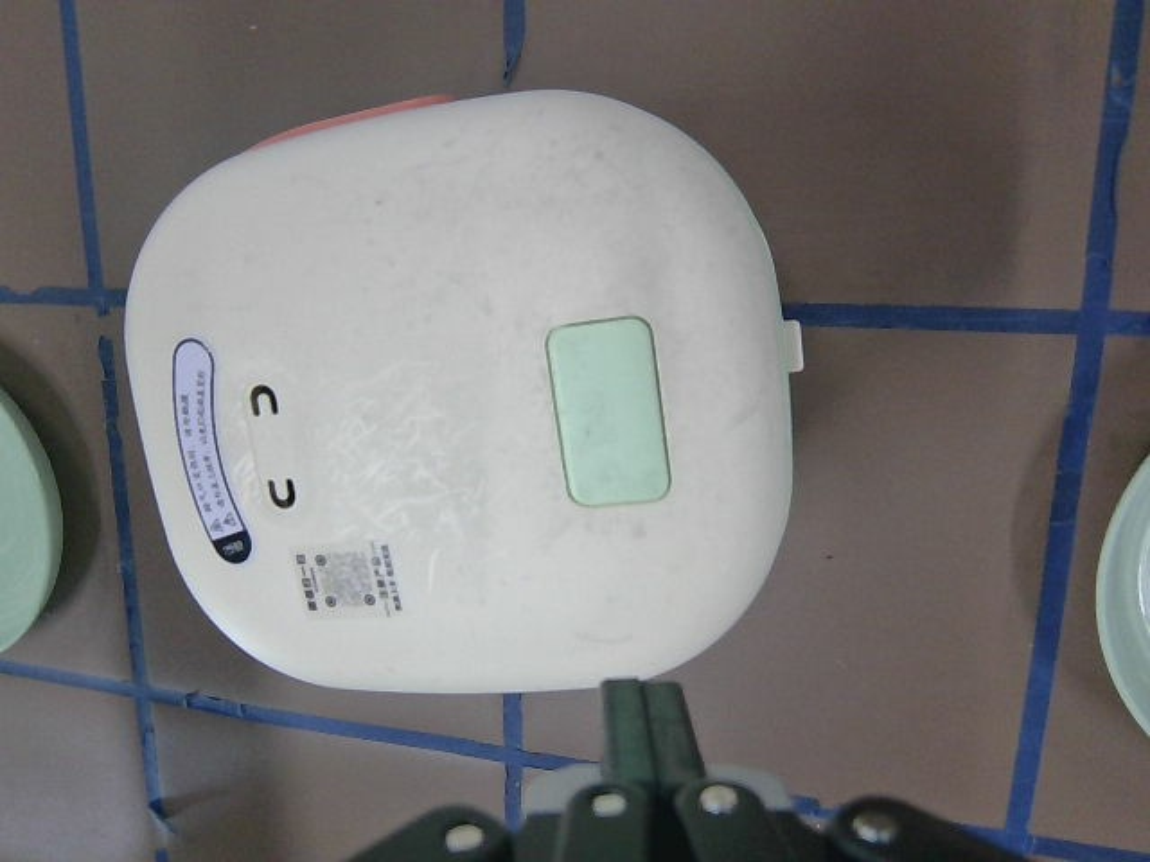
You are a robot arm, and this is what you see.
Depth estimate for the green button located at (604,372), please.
19.9 centimetres

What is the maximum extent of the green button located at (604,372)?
4.5 centimetres

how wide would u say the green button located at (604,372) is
2.5 centimetres

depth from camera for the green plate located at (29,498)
48.0 centimetres

